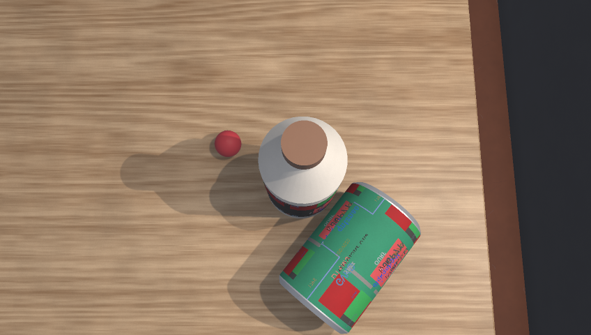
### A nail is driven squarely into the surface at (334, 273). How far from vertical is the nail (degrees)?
Roughly 6 degrees.

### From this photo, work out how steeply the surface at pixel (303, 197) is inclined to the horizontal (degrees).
Roughly 57 degrees.

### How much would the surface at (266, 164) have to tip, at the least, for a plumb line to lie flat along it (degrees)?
Roughly 33 degrees.

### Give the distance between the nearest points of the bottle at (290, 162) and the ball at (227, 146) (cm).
Roughly 3.3 cm.

